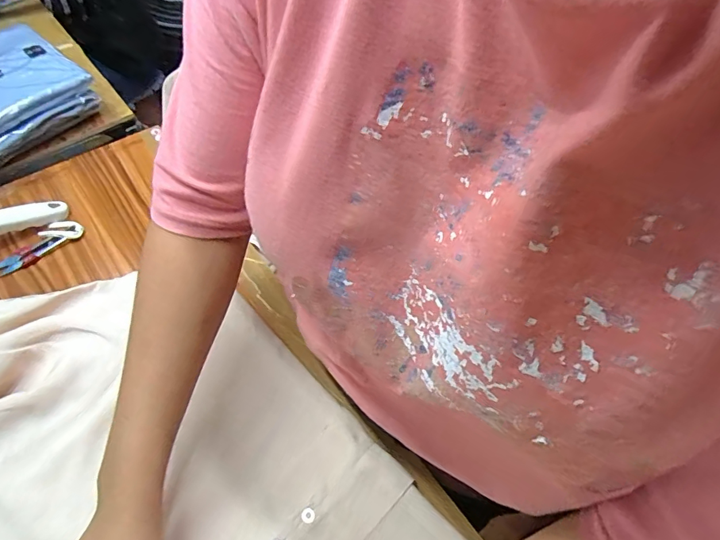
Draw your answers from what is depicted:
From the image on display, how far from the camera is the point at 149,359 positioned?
0.984 ft

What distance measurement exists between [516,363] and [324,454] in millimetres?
271

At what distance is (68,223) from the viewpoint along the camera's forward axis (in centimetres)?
52.3

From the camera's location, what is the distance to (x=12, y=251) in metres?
0.501

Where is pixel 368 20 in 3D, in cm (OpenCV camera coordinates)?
(0.3, -9.1, 16.2)

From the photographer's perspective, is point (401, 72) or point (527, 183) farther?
point (401, 72)

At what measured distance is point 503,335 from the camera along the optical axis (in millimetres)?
169

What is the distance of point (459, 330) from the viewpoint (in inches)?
7.37

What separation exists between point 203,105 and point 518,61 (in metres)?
0.179

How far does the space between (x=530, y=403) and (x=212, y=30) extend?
9.28 inches

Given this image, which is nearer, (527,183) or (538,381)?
(527,183)

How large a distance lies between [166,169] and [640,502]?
322mm

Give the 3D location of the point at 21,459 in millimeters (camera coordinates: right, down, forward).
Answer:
(-304, 171, 369)

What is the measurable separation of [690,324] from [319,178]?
0.461 ft

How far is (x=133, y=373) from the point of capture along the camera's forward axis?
0.303 meters

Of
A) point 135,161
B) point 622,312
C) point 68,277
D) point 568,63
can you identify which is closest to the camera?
point 568,63

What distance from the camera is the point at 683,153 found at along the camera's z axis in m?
0.129

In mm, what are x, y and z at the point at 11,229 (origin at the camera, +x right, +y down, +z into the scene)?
(-418, -49, 491)

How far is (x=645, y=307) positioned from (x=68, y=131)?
703mm

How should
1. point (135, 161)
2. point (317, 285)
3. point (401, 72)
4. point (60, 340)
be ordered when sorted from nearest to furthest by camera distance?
point (401, 72) < point (317, 285) < point (60, 340) < point (135, 161)

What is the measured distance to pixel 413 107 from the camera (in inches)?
7.04

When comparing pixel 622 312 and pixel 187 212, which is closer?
pixel 622 312

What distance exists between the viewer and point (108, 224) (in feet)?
1.755
